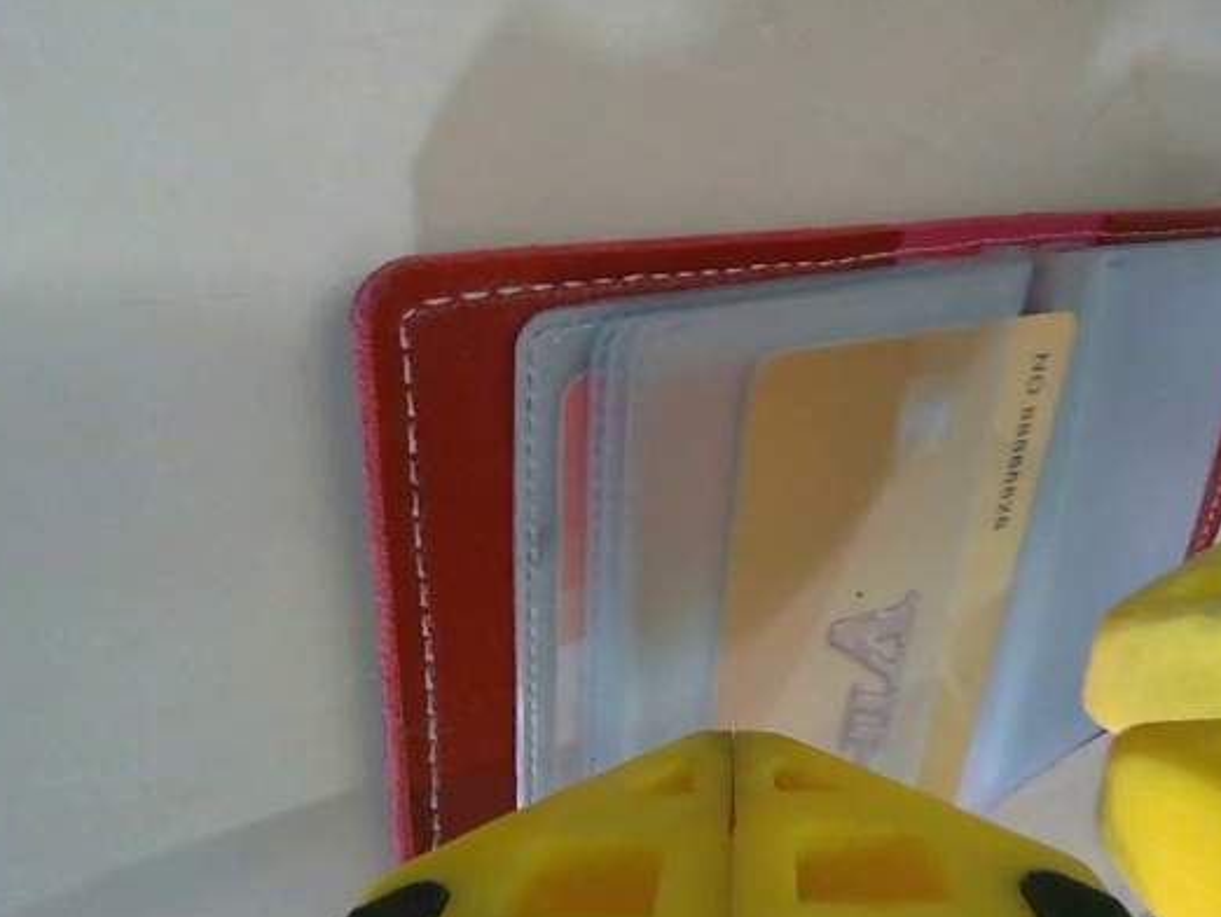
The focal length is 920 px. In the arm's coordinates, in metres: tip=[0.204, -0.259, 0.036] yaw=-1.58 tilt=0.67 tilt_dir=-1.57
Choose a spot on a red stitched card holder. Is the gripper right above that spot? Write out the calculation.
Red stitched card holder: at (450, 485)
Where the gripper would land: (676, 725)
Error right in the picture ≈ -0.018 m
Error up in the picture ≈ 0.035 m
Picture right, in the arm's axes = (cos(yaw), sin(yaw)) = (cos(-1.58), sin(-1.58)) = (-0.009, -1.000)
Picture up, in the arm's axes = (-sin(yaw), cos(yaw)) = (1.000, -0.009)
Move = error right * picture right + error up * picture up = -0.018 * (-0.009, -1.000) + 0.035 * (1.000, -0.009) = (0.035, 0.018) m
New position = tip + move = (0.204, -0.259) + (0.035, 0.018) = (0.239, -0.241) m
Length of the move = sqrt(0.035^2 + 0.018^2) = 0.039 m
Lined up (within 0.02 m)? 0.039 >= 0.02, so no
